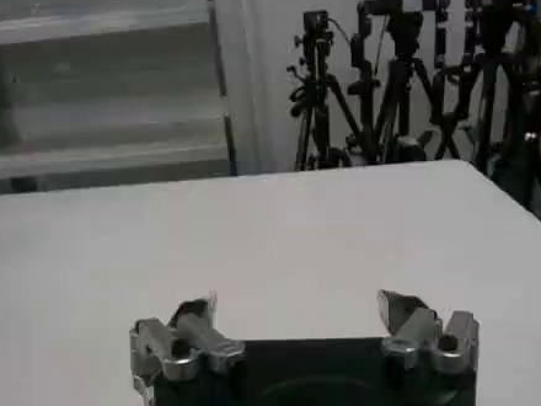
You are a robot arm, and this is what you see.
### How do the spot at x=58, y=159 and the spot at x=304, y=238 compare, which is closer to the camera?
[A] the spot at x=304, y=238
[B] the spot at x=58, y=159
[A] the spot at x=304, y=238

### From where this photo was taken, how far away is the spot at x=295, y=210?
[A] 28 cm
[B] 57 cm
[B] 57 cm

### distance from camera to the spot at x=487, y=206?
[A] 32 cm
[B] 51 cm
[B] 51 cm

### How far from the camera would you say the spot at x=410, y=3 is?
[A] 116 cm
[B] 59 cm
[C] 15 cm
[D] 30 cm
[A] 116 cm

